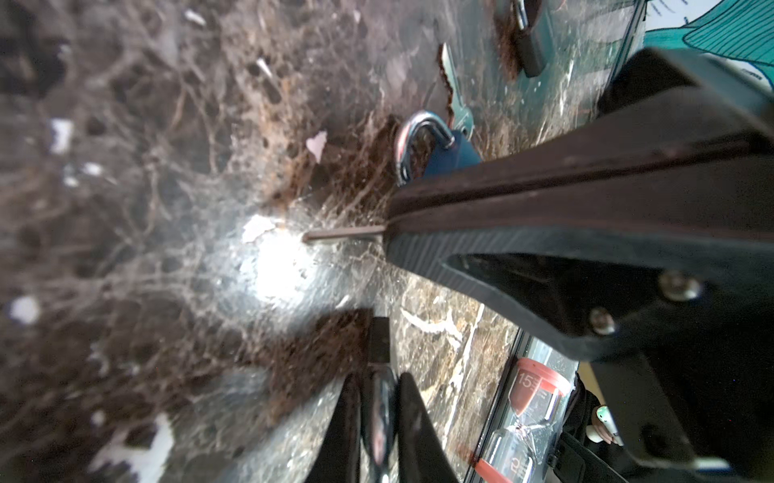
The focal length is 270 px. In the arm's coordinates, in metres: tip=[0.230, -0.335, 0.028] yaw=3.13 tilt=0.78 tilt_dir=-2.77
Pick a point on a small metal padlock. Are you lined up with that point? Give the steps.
Small metal padlock: pixel (379, 401)
Going straight down, the gripper lands at: (349, 366)
Error right in the image ~ -0.009 m (measured parallel to the ground, though from here the point appears right of the landing spot)
Error up in the image ~ 0.009 m (measured parallel to the ground, though from here the point appears below the landing spot)
Image right, in the arm's axes = (cos(yaw), sin(yaw)) = (cos(3.13), sin(3.13)) = (-1.000, 0.012)
Image up, in the arm's axes = (-sin(yaw), cos(yaw)) = (-0.012, -1.000)
Move = error right * image right + error up * image up = -0.009 * (-1.000, 0.012) + 0.009 * (-0.012, -1.000) = (0.009, -0.009) m
Goal = tip + move = (0.230, -0.335) + (0.009, -0.009) = (0.239, -0.344) m
Length of the move = sqrt(0.009**2 + (-0.009)**2) = 0.013 m
Lined up (within 0.02 m)? 0.013 < 0.02, so yes
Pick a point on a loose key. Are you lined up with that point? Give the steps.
Loose key: pixel (454, 95)
Going straight down, the gripper lands at: (349, 366)
Error right in the image ~ 0.059 m
Error up in the image ~ 0.100 m
Image right, in the arm's axes = (cos(yaw), sin(yaw)) = (cos(3.13), sin(3.13)) = (-1.000, 0.012)
Image up, in the arm's axes = (-sin(yaw), cos(yaw)) = (-0.012, -1.000)
Move = error right * image right + error up * image up = 0.059 * (-1.000, 0.012) + 0.100 * (-0.012, -1.000) = (-0.060, -0.099) m
Goal = tip + move = (0.230, -0.335) + (-0.060, -0.099) = (0.170, -0.434) m
Length of the move = sqrt((-0.060)**2 + (-0.099)**2) = 0.116 m
Lined up (within 0.02 m)? 0.116 >= 0.02, so no
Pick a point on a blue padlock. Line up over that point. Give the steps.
Blue padlock: pixel (435, 154)
Going straight down, the gripper lands at: (349, 366)
Error right in the image ~ 0.044 m
Error up in the image ~ 0.076 m
Image right, in the arm's axes = (cos(yaw), sin(yaw)) = (cos(3.13), sin(3.13)) = (-1.000, 0.012)
Image up, in the arm's axes = (-sin(yaw), cos(yaw)) = (-0.012, -1.000)
Move = error right * image right + error up * image up = 0.044 * (-1.000, 0.012) + 0.076 * (-0.012, -1.000) = (-0.045, -0.075) m
Goal = tip + move = (0.230, -0.335) + (-0.045, -0.075) = (0.185, -0.410) m
Length of the move = sqrt((-0.045)**2 + (-0.075)**2) = 0.087 m
Lined up before moving (within 0.02 m)? 0.087 >= 0.02, so no
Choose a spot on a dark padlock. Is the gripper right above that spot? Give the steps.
Dark padlock: pixel (528, 45)
Going straight down, the gripper lands at: (349, 366)
Error right in the image ~ 0.115 m
Error up in the image ~ 0.131 m
Image right, in the arm's axes = (cos(yaw), sin(yaw)) = (cos(3.13), sin(3.13)) = (-1.000, 0.012)
Image up, in the arm's axes = (-sin(yaw), cos(yaw)) = (-0.012, -1.000)
Move = error right * image right + error up * image up = 0.115 * (-1.000, 0.012) + 0.131 * (-0.012, -1.000) = (-0.117, -0.130) m
Goal = tip + move = (0.230, -0.335) + (-0.117, -0.130) = (0.113, -0.465) m
Length of the move = sqrt((-0.117)**2 + (-0.130)**2) = 0.175 m
Lined up (within 0.02 m)? 0.175 >= 0.02, so no
